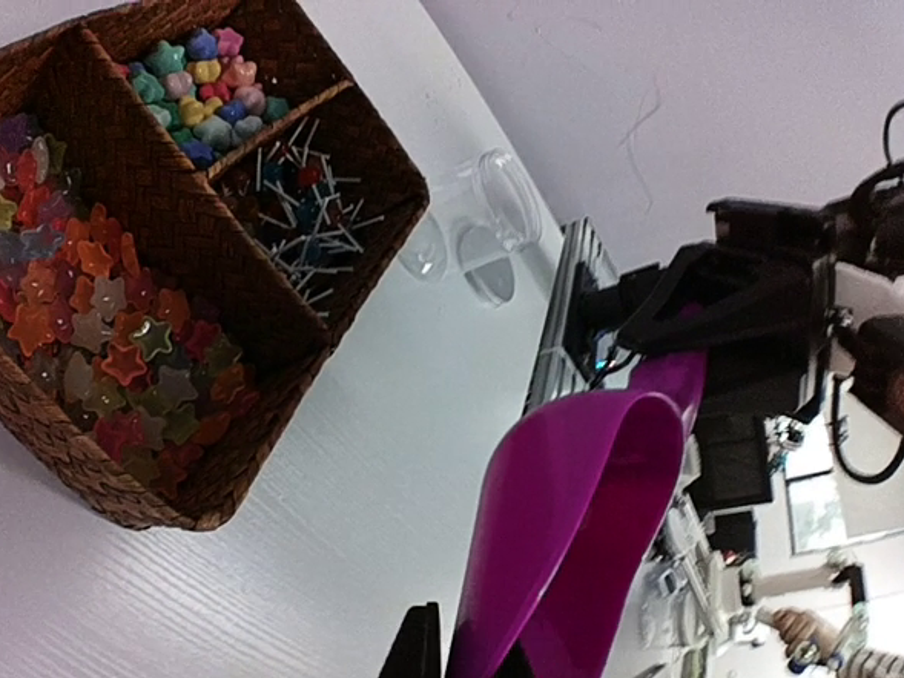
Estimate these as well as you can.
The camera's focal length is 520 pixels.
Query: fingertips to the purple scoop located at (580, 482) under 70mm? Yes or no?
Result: yes
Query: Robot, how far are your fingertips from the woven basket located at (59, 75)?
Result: roughly 0.259m
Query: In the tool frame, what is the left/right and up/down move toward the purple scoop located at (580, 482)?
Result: 0.023m right / 0.028m up
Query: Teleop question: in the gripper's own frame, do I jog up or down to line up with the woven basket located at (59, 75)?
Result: up
